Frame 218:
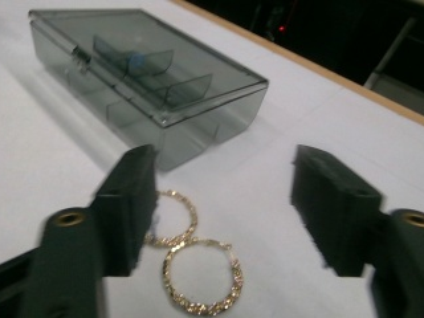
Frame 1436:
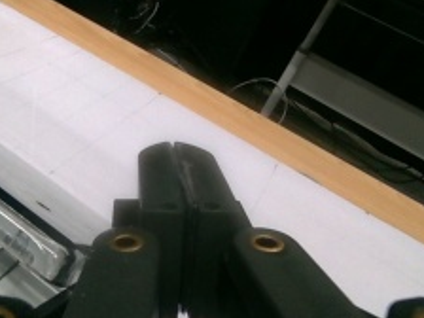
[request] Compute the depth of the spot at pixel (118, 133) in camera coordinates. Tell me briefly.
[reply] 0.307 m from the camera.
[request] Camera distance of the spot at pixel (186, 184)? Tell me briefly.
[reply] Around 0.091 m.
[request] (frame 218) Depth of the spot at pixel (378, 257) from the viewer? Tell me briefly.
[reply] Around 0.071 m.
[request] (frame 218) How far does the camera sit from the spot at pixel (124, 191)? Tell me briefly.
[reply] It's 0.070 m away.
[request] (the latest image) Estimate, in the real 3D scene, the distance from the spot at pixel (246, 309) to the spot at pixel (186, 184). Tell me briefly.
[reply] About 0.031 m, straight-line.
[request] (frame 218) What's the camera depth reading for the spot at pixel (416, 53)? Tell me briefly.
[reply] 1.352 m or so.
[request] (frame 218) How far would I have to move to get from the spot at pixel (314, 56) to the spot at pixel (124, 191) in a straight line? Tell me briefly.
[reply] It's about 1.844 m.
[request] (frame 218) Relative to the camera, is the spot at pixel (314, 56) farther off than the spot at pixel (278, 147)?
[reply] yes
